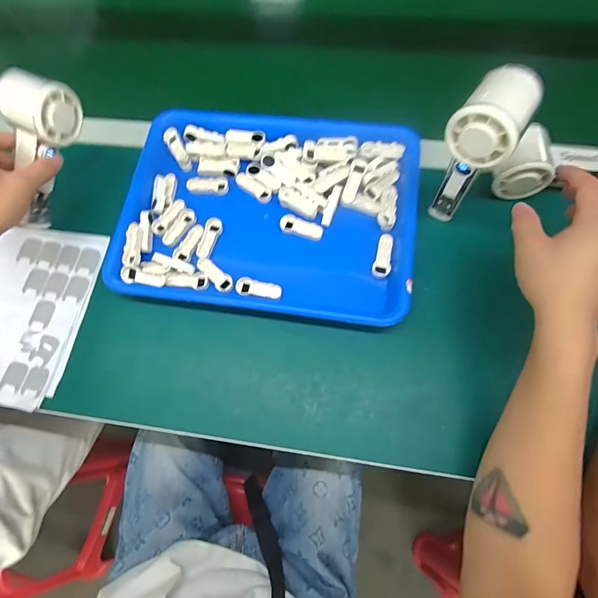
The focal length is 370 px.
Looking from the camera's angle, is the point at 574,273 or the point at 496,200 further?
the point at 496,200

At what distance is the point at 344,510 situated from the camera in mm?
477

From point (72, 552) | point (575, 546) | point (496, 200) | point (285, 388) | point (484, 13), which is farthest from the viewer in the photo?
point (72, 552)

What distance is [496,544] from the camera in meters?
0.273

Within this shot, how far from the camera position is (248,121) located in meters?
0.475

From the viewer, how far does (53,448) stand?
61.7 cm

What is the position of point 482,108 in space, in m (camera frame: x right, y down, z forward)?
(0.143, -0.149, 0.298)

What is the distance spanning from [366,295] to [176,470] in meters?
0.362

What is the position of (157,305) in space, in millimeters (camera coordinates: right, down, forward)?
(-159, 8, 406)

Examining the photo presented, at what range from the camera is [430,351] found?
1.247 ft

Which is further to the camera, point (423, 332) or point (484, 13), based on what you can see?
point (484, 13)

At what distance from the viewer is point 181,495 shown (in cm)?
48.6

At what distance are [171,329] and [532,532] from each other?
0.369 m

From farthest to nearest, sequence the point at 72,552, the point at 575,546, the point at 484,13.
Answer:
1. the point at 72,552
2. the point at 484,13
3. the point at 575,546

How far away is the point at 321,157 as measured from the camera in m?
0.445

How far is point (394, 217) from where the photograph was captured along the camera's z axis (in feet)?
1.393

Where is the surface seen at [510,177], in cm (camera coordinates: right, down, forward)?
(22.8, -13.0, 40.6)

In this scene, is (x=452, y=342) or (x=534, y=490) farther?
(x=452, y=342)

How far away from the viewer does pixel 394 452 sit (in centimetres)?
34.5

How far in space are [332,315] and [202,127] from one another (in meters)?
0.289

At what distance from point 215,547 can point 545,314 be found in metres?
0.473

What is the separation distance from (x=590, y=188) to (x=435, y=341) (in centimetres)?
17.9

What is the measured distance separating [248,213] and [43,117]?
0.733 feet
